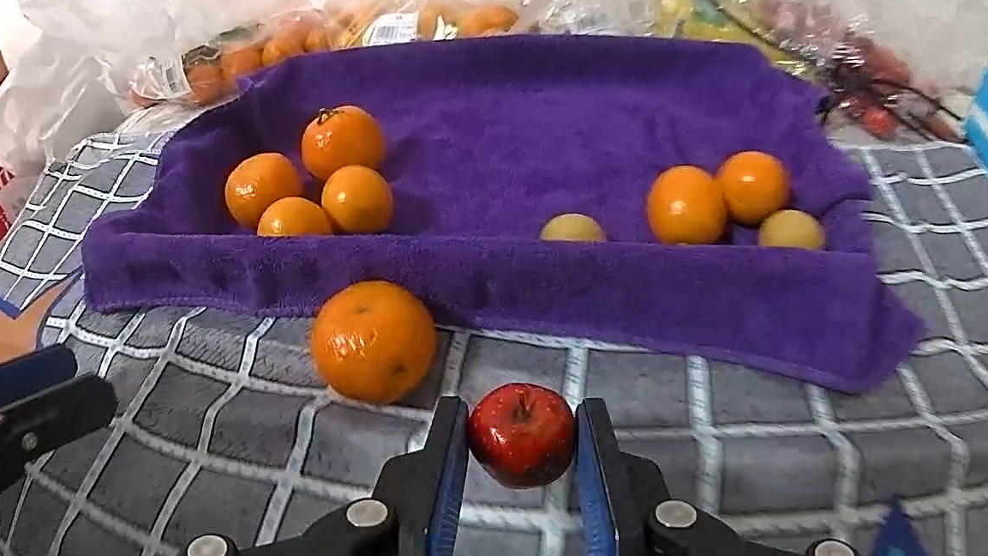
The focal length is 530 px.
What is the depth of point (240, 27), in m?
0.36
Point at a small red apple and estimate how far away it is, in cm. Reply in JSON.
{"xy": [522, 445], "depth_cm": 10.3}
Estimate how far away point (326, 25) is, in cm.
41.8
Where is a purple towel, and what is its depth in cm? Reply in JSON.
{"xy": [511, 109], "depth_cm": 31.2}
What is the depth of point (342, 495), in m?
0.15
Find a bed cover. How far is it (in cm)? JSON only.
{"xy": [726, 469], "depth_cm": 13.7}
